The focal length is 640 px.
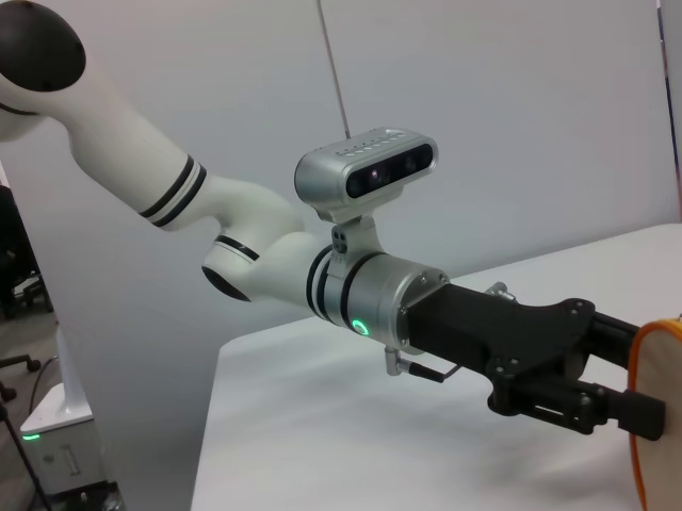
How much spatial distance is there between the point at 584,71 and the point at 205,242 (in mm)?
514

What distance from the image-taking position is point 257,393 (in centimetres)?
62.3

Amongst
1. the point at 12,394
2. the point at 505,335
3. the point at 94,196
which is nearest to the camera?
the point at 505,335

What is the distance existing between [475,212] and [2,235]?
237.1 centimetres

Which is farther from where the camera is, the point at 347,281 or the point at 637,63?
the point at 637,63

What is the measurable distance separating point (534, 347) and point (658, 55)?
1.985 feet

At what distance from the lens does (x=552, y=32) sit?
0.793 m

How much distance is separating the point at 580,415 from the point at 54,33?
1.349 ft

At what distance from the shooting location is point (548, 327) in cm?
38.0

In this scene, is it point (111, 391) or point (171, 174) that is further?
point (111, 391)

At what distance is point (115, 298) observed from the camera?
0.793m

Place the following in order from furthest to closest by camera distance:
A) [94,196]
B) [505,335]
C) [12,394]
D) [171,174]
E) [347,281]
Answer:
[12,394] → [94,196] → [171,174] → [347,281] → [505,335]

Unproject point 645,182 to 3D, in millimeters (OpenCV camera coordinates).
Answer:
(386, -97, 847)

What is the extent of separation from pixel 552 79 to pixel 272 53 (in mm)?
346

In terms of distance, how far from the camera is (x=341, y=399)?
568mm

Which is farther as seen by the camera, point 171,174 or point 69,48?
point 171,174

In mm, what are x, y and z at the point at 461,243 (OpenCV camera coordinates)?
(148, -18, 840)

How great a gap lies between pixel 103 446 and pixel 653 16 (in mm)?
872

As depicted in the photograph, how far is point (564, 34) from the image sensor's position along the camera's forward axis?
795 millimetres

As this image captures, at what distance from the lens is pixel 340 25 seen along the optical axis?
76.5 cm

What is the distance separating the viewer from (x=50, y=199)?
2.494 ft

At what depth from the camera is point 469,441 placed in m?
0.459

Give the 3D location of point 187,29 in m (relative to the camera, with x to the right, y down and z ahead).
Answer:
(-0.185, -0.262, 0.747)
